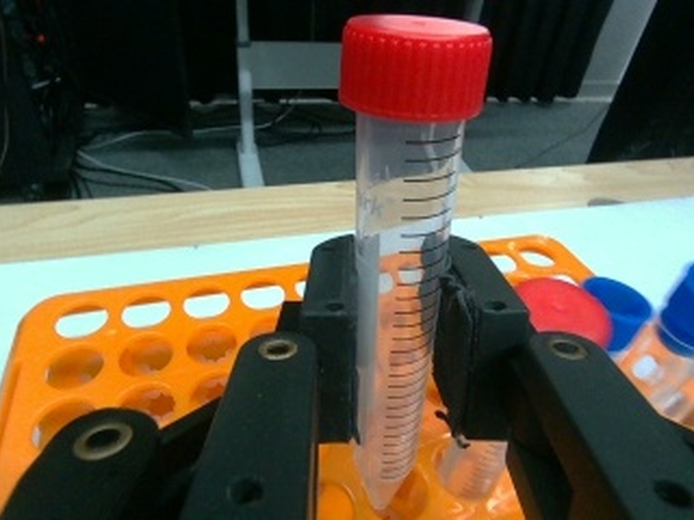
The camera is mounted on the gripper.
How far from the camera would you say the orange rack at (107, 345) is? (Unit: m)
0.168m
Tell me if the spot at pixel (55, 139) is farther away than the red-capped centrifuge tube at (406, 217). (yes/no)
yes
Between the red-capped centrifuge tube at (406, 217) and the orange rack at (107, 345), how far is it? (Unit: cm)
13.8cm
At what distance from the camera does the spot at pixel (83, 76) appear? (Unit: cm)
170.4cm
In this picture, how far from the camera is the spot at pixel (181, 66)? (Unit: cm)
137.0cm
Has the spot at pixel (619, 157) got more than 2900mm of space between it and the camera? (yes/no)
no
